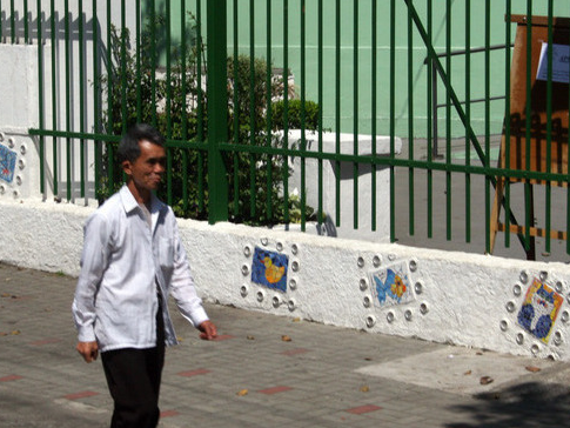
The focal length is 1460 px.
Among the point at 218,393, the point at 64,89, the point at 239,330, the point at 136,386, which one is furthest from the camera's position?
the point at 64,89

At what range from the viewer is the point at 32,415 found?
26.9ft

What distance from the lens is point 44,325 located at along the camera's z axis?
34.6 feet

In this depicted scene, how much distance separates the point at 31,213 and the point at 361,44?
8.85m

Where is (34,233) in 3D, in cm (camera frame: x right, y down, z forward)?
(-213, 16, 1237)

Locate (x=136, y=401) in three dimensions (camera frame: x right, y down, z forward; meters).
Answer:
(-0.66, 0.84, 6.48)

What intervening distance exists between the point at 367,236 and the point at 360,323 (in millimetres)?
1876

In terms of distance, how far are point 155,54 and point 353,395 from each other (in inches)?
155

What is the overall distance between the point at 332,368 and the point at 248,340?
3.07 ft

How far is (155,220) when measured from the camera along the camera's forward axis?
22.0 ft

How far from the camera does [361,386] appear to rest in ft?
29.3

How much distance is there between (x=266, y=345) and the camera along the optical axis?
9983mm

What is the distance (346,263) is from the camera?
1031 centimetres

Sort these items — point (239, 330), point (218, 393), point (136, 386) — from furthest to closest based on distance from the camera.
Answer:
point (239, 330), point (218, 393), point (136, 386)

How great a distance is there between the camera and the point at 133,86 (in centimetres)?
1204

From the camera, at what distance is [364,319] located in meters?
10.3

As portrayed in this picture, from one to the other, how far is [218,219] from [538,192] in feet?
16.7

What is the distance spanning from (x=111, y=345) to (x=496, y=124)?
1547cm

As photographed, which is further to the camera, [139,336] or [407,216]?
[407,216]

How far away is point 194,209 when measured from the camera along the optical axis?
11750 millimetres

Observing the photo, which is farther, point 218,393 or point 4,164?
point 4,164

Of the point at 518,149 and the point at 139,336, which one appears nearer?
the point at 139,336

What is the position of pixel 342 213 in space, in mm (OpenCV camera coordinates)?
(448, -4, 11412)
